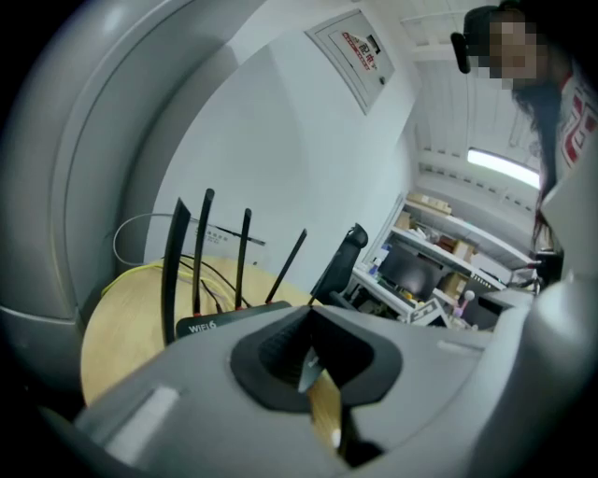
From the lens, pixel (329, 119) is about 457mm away.
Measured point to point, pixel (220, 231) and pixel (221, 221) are 31mm apart.
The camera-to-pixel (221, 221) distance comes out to 423mm.
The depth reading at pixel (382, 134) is 656mm.
